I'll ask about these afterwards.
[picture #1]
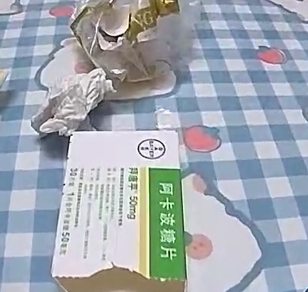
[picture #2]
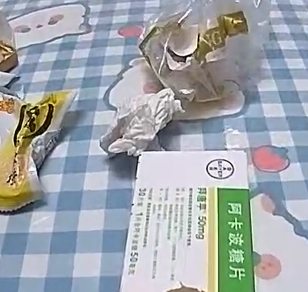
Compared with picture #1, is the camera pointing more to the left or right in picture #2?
left
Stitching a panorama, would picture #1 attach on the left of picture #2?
no
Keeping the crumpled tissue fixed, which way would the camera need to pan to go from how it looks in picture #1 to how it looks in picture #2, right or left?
left
